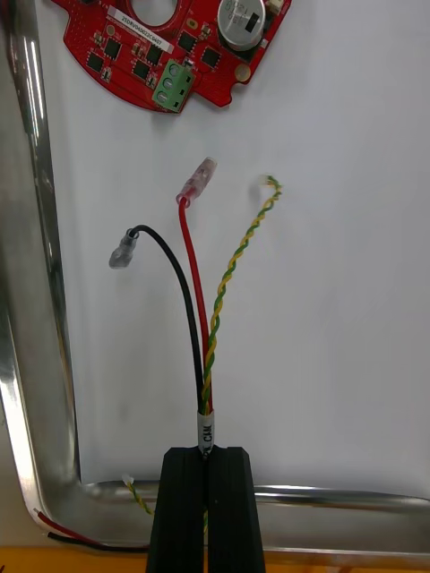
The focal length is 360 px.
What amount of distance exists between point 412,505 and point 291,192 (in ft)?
0.608

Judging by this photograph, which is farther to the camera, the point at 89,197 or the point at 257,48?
the point at 89,197

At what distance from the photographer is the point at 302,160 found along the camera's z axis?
5.93 inches

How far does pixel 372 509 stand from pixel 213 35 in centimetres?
24.4

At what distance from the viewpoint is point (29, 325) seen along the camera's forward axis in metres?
0.161

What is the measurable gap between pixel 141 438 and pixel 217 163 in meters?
0.151

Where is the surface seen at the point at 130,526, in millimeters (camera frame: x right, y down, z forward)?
(-42, 132, 192)

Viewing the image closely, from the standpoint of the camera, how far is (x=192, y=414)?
0.192 meters

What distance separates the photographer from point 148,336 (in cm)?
17.9

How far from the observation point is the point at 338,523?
189 mm

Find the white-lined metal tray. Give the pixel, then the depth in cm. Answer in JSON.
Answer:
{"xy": [27, 269], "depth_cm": 15.6}

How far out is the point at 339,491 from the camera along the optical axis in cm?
20.1

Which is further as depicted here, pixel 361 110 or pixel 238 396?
pixel 238 396

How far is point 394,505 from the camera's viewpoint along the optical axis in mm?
195

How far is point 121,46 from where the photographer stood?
13.8 cm

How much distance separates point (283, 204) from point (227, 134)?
0.038 meters

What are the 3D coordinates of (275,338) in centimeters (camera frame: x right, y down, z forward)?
(3.4, 2.6, 17.6)
